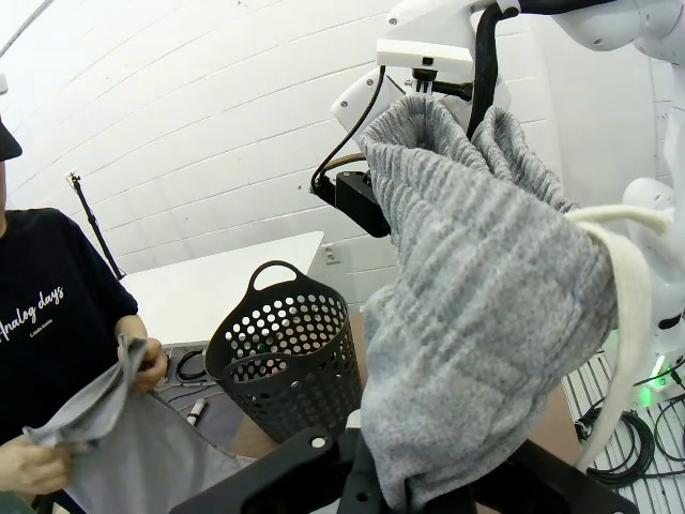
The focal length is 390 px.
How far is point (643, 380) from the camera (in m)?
0.593
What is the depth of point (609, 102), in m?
1.355
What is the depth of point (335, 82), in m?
1.581
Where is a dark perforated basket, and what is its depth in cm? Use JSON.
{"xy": [291, 390], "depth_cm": 50.9}
